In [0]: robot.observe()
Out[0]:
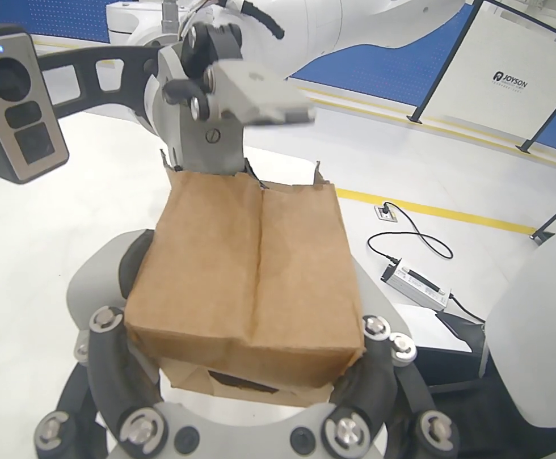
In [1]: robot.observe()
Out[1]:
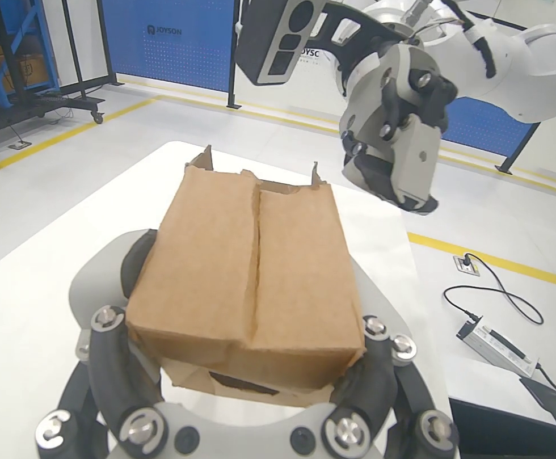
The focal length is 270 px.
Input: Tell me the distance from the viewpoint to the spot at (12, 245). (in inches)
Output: 41.4 inches.
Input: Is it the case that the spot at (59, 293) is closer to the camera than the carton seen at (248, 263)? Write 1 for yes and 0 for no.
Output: 0
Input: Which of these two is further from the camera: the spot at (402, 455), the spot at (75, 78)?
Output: The spot at (75, 78).
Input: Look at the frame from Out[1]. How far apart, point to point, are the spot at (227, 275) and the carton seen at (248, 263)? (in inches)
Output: 0.3 inches.
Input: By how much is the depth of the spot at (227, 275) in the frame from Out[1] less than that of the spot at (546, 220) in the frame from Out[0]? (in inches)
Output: 82.3 inches.
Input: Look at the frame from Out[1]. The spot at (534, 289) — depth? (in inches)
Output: 58.8 inches.
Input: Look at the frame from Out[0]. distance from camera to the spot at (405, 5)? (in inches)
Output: 10.4 inches.
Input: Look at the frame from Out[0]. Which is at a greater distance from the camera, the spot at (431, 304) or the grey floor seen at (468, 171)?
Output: The grey floor seen at (468, 171).
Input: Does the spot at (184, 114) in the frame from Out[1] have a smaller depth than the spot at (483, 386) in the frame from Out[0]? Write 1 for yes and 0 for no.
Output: 0
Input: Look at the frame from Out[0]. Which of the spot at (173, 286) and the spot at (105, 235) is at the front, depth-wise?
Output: The spot at (173, 286).
